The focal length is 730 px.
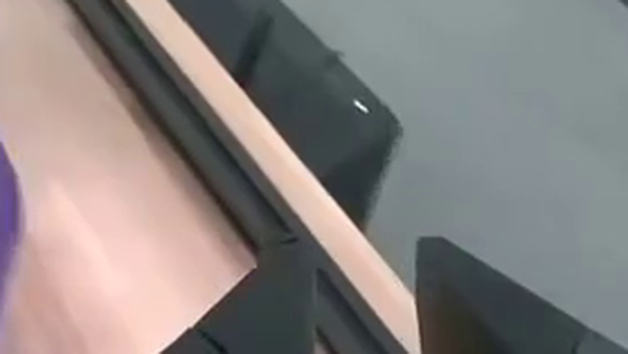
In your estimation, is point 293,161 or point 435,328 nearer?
point 435,328

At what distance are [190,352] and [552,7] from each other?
68.99 inches

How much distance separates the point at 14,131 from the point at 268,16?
0.518 metres

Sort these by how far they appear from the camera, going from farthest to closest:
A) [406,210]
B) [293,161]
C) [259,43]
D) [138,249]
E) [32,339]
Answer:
[406,210], [259,43], [293,161], [138,249], [32,339]

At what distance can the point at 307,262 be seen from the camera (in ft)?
0.314

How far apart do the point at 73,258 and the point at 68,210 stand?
2.3cm

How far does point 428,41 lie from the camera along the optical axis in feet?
5.154

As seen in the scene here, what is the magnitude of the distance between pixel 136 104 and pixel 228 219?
0.077 meters

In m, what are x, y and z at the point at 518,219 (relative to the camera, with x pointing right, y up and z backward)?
(0.376, -0.077, -1.360)

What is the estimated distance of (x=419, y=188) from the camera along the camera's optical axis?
1368 millimetres

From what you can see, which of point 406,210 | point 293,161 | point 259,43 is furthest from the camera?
point 406,210

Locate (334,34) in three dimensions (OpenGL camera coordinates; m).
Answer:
(0.043, 0.304, -1.547)

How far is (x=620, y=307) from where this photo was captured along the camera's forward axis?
4.232ft

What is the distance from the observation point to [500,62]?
1.565m

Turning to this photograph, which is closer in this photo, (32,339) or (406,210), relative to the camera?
(32,339)

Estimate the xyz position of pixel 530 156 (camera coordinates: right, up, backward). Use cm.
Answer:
(42.2, 4.2, -144.2)

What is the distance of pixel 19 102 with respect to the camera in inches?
13.40

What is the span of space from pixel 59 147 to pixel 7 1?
10.0 cm

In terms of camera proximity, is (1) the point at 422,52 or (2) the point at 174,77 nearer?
(2) the point at 174,77

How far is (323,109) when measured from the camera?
79.4 cm

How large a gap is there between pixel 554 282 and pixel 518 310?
4.235ft

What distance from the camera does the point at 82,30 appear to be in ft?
1.209

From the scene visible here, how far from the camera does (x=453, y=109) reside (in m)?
1.479
